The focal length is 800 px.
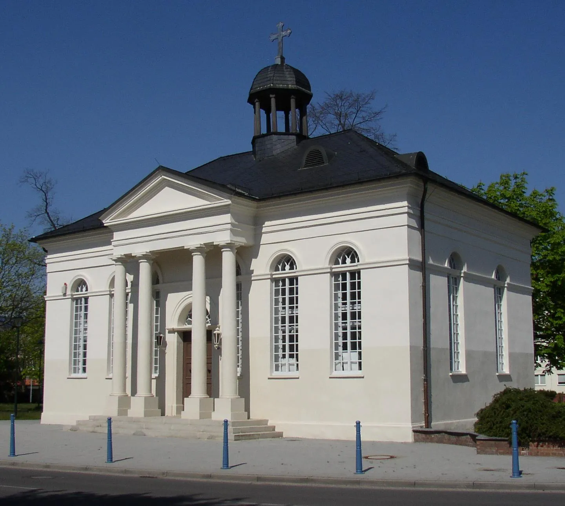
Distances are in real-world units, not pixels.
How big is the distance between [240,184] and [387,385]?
9.16 metres

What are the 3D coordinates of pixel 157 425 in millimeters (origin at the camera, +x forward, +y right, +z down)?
(23891, -3762, 5164)

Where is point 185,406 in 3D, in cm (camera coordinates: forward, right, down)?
(2403, -292, 463)

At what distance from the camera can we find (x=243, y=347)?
25.2 m

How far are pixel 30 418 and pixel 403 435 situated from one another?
20074mm

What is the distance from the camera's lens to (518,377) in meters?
28.6

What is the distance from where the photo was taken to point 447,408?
76.9 ft

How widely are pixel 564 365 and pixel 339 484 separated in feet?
89.8

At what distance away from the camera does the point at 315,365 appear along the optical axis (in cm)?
2350

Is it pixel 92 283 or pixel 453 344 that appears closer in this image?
pixel 453 344

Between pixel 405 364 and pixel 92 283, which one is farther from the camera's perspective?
pixel 92 283

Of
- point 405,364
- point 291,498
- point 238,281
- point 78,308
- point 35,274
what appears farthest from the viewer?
point 35,274

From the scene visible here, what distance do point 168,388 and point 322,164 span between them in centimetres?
919

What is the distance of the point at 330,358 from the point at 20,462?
9355 mm

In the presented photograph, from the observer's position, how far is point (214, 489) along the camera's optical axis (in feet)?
43.6

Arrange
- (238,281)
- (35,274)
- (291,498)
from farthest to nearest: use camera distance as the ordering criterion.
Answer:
(35,274)
(238,281)
(291,498)

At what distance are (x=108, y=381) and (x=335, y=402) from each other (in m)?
9.79

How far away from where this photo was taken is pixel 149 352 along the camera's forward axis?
1029 inches

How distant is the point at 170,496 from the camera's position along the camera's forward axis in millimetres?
12281

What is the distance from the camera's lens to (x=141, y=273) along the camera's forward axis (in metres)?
26.4

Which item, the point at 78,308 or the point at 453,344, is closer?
the point at 453,344

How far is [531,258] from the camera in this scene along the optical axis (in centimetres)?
3238

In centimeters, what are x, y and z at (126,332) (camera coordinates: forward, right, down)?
(2859, -559, 284)
